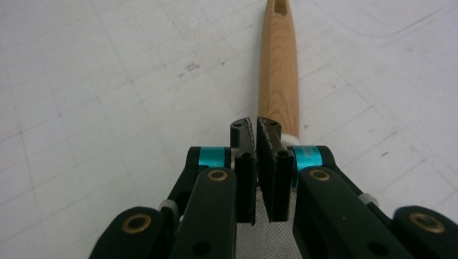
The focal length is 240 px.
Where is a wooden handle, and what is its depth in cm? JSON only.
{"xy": [279, 105], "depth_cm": 11.6}
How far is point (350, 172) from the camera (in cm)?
12.5
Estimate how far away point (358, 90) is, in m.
0.147
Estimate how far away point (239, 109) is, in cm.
14.3
